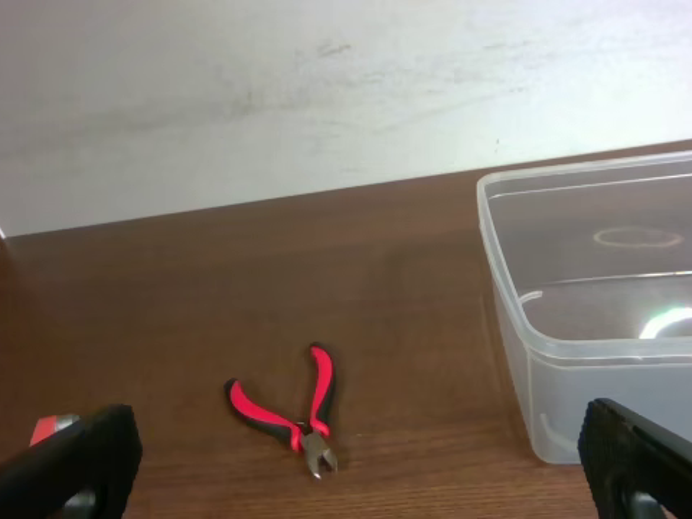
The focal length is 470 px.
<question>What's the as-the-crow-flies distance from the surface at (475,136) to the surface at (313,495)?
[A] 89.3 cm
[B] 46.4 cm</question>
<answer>[B] 46.4 cm</answer>
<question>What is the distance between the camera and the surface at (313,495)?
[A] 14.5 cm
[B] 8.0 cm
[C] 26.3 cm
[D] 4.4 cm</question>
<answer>[C] 26.3 cm</answer>
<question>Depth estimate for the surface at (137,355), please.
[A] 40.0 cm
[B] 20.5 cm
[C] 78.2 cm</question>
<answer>[A] 40.0 cm</answer>
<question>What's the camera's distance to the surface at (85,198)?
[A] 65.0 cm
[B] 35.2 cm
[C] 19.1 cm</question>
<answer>[A] 65.0 cm</answer>
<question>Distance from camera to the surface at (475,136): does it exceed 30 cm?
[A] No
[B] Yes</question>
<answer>[B] Yes</answer>
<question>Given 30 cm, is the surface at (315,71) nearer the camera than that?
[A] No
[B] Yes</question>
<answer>[A] No</answer>
